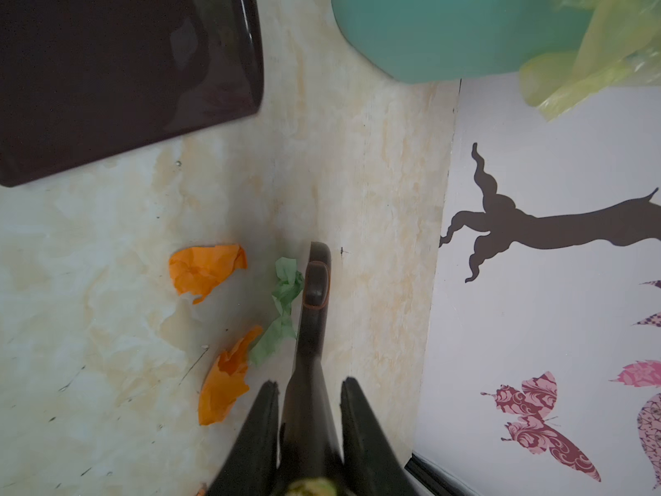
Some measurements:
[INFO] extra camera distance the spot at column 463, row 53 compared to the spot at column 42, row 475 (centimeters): 7.0
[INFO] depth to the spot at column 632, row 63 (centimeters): 18.6
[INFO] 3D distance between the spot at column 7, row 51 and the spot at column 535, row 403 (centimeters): 79.5
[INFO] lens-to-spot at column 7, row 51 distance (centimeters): 11.5
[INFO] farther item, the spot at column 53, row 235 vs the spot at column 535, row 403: spot at column 535, row 403
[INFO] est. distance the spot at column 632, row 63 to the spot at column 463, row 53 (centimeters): 10.5
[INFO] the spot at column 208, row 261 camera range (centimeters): 21.0
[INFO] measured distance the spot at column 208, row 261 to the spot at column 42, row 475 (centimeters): 16.0
